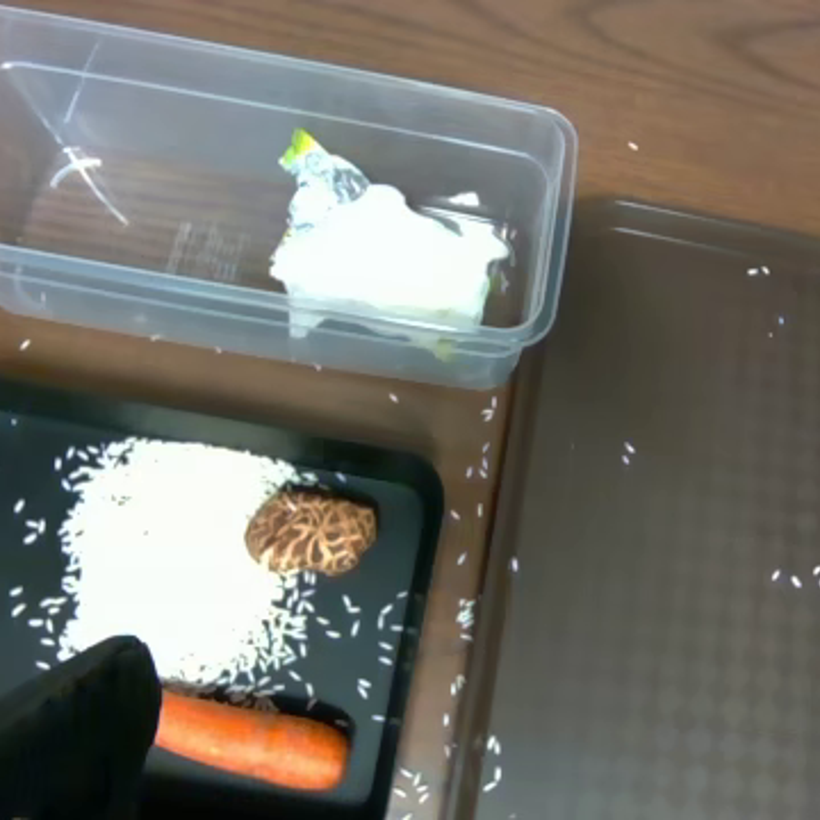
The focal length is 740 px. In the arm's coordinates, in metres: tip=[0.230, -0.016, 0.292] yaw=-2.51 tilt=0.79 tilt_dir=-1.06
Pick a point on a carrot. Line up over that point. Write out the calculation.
Carrot: pixel (285, 750)
Going straight down, the gripper lands at: (437, 666)
Offset right in the picture ≈ -0.068 m
Offset up in the picture ≈ -0.037 m
Picture right, in the arm's axes = (cos(yaw), sin(yaw)) = (cos(-2.51), sin(-2.51)) = (-0.807, -0.590)
Picture up, in the arm's axes = (-sin(yaw), cos(yaw)) = (0.590, -0.807)
Move = offset right × picture right + offset up × picture up = -0.068 × (-0.807, -0.590) + (-0.037) × (0.590, -0.807) = (0.033, 0.070) m
New position = tip + move = (0.230, -0.016) + (0.033, 0.070) = (0.263, 0.054) m
Distance to move = √(0.033² + 0.070²) = 0.077 m
Lined up before moving (within 0.02 m)? 0.077 ≥ 0.02, so no
